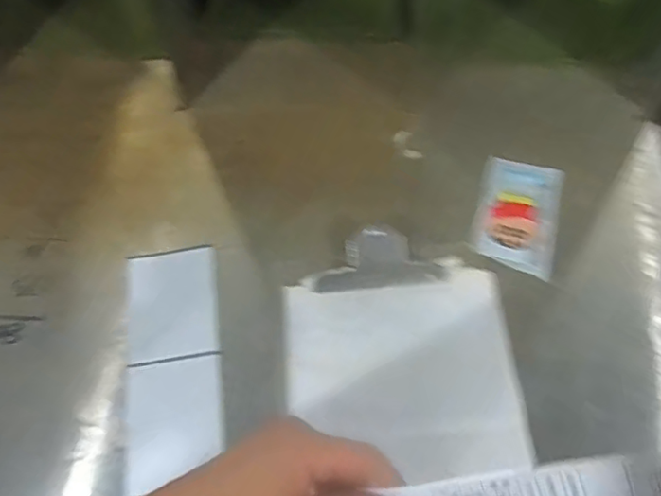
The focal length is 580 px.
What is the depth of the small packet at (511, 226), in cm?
65.6
